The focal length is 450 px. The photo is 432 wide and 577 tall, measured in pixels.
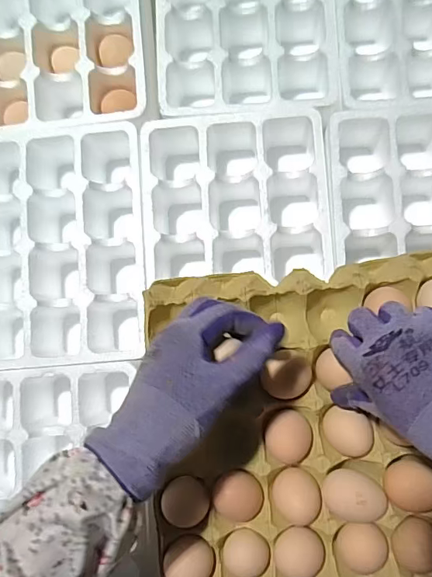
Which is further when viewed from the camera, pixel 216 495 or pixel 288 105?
pixel 288 105

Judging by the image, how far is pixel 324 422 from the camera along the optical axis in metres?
0.38

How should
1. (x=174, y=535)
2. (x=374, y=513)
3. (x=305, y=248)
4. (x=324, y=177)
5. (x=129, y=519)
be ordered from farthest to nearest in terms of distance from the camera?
1. (x=305, y=248)
2. (x=324, y=177)
3. (x=174, y=535)
4. (x=374, y=513)
5. (x=129, y=519)

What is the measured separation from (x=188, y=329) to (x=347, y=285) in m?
0.16

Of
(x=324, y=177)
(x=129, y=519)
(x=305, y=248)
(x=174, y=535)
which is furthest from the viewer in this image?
(x=305, y=248)

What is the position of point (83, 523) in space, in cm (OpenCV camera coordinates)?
(-7.5, 13.4, 25.8)

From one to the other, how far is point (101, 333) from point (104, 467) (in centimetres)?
24.4

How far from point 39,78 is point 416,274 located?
0.43 m

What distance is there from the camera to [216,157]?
1.685 feet

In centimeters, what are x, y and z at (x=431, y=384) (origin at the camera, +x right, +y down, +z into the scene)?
(13.5, 6.0, 26.9)

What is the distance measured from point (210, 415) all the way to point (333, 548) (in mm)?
194

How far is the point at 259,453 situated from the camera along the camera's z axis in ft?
1.26

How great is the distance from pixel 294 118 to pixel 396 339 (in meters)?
0.27

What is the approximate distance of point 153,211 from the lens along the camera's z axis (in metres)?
0.46

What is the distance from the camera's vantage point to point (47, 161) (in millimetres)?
520

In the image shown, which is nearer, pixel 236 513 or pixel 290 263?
pixel 236 513

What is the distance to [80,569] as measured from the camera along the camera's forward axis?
0.27m

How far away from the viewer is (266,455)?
1.249 ft

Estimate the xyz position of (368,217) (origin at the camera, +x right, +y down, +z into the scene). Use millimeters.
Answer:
(168, -78, 486)

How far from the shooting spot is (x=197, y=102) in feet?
1.76

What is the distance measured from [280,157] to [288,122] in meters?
0.05

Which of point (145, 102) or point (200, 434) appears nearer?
point (200, 434)

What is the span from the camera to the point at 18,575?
0.828 ft
